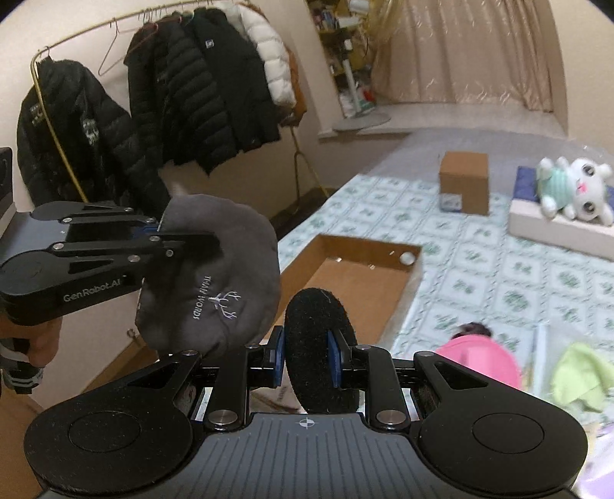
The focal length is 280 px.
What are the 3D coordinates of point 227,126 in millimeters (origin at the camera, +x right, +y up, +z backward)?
(-274, 486, -893)

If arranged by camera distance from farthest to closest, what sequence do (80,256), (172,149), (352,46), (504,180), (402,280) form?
(352,46) > (172,149) > (504,180) > (402,280) > (80,256)

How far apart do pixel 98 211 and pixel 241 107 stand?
35.08 inches

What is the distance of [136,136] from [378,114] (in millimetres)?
1454

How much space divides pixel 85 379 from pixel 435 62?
2.967m

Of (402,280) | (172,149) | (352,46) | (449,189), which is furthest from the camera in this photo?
(352,46)

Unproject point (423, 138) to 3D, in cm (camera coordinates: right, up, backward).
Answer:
(50.3, 54.4, -107.4)

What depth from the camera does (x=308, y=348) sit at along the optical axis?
0.398 feet

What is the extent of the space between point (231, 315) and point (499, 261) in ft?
1.592

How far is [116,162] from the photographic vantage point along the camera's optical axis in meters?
0.775

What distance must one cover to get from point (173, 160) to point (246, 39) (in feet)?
2.185

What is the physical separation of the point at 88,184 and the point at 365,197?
0.980m

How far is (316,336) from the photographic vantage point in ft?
0.401

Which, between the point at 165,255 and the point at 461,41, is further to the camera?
the point at 461,41

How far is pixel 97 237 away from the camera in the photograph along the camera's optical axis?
160mm

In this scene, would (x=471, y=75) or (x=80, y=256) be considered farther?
(x=471, y=75)

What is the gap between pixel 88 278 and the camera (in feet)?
0.370

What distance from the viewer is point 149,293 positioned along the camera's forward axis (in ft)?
0.588

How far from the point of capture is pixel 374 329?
433 millimetres

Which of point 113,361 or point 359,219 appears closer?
point 359,219

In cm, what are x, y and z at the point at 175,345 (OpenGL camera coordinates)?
(-9.6, -5.9, -19.0)

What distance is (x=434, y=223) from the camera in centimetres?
60.3

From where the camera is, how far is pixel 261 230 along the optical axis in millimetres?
230
